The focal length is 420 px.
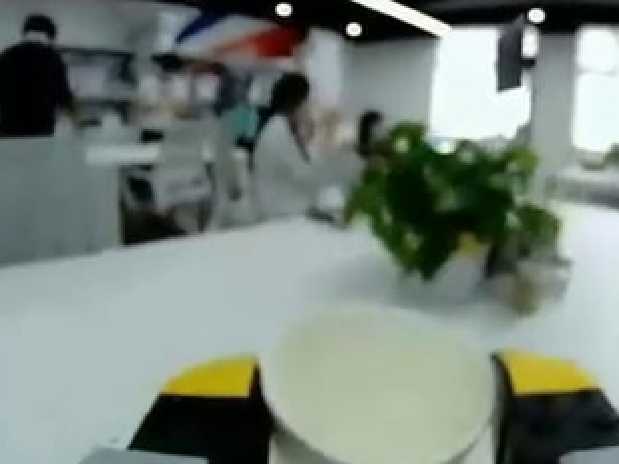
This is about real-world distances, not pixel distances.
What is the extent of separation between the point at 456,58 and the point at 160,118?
4.098m

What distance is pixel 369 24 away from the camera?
6.146 meters

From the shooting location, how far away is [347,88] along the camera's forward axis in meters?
6.751

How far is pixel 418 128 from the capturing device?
30.02 inches

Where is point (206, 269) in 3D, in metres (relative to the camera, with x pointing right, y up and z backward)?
(-0.214, -0.080, -0.858)

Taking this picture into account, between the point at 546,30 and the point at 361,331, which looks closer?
the point at 361,331

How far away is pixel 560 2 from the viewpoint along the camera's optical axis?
3718 millimetres

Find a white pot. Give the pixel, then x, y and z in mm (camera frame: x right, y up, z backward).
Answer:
(448, 267), at (240, -66, -711)

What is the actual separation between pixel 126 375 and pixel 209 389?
455 mm

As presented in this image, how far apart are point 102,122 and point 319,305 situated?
4589 millimetres

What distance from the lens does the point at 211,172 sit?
2.628m

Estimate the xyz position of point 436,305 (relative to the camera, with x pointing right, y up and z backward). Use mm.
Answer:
(220, -133, -717)

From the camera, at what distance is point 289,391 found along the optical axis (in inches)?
4.08

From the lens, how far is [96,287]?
0.720m

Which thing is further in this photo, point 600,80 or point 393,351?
point 600,80

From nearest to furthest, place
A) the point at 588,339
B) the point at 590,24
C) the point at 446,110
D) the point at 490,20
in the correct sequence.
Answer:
the point at 588,339 < the point at 590,24 < the point at 490,20 < the point at 446,110

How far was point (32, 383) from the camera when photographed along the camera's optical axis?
42.4cm

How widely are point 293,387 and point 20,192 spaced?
930mm
